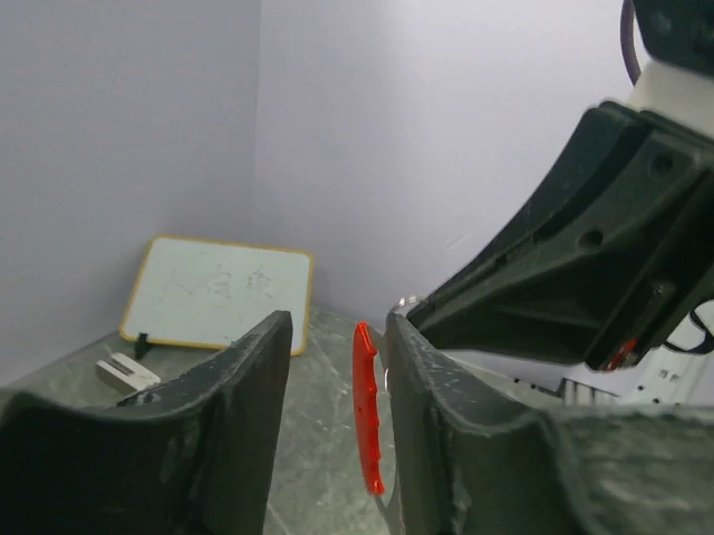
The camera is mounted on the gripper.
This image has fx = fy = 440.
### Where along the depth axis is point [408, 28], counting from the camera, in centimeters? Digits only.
72.2

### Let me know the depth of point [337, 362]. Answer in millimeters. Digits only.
754

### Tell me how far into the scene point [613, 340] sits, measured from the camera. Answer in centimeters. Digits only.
18.3

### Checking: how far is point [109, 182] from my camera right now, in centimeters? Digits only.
68.0

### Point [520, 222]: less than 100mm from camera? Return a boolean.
false

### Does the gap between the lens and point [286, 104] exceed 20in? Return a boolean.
true

